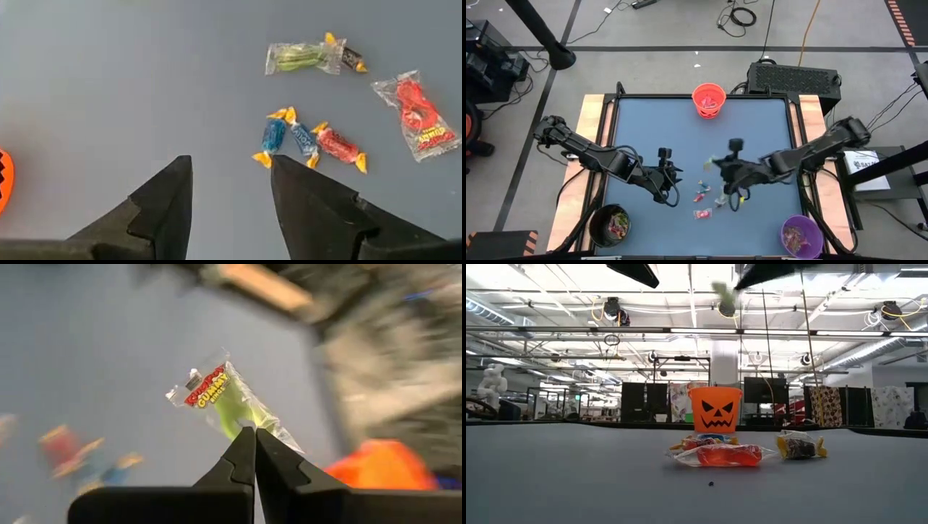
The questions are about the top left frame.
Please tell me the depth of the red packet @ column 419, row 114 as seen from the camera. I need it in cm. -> 28.7 cm
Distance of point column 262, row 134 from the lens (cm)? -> 32.8 cm
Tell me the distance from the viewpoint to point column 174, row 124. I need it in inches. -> 14.3 in
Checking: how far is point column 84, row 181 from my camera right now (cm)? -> 37.0 cm
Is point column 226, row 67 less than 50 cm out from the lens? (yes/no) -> yes
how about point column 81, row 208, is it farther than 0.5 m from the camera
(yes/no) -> no
